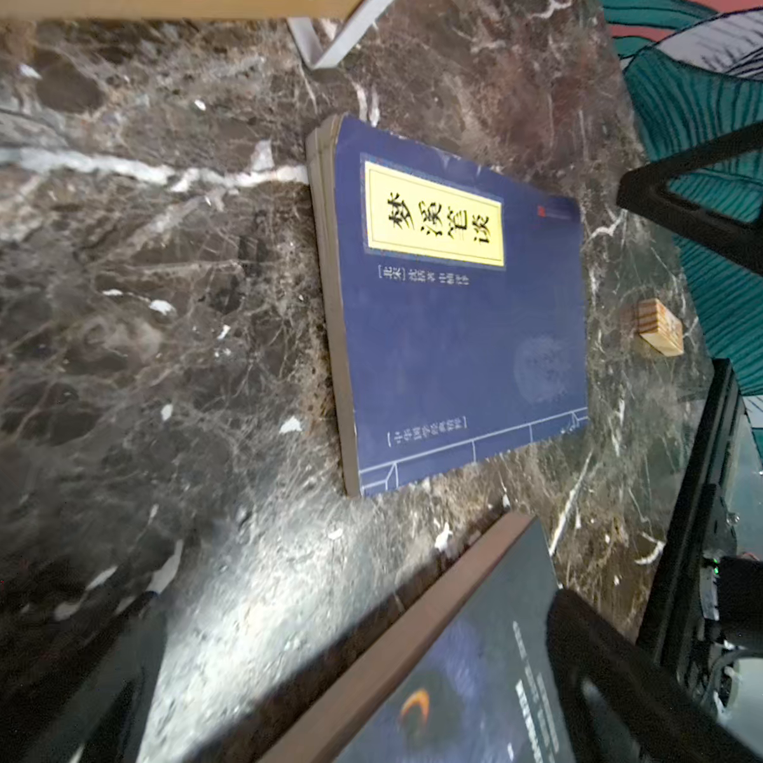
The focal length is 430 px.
### With fake shallow focus locked on the nearest part of the scene, which of the black wolf-eye book or the wooden block seen at (656, 326) would look crisper?
the black wolf-eye book

### In a copy of this image mirrored top-to-bottom, is the wooden block seen at (656, 326) to the right or left of the black wolf-eye book?
right

### If this image were projected onto a thin screen and watched from behind the screen, would the wooden block seen at (656, 326) appear to the right or left of the black wolf-eye book?
left

### Moving your eyes upward from the bottom of the picture, which do you hit first: the black wolf-eye book or the wooden block seen at (656, 326)?
the black wolf-eye book

